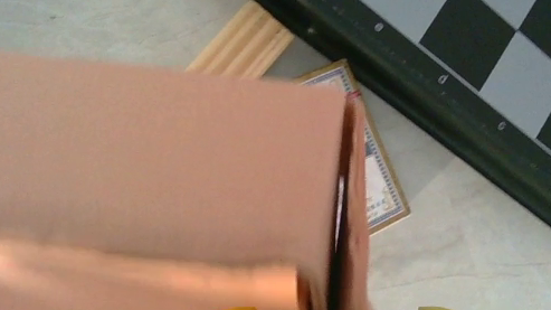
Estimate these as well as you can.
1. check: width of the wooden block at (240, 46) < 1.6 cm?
No.
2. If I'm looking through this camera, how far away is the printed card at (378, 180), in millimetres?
227
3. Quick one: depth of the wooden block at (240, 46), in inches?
8.4
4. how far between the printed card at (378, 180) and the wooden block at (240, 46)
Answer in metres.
0.096
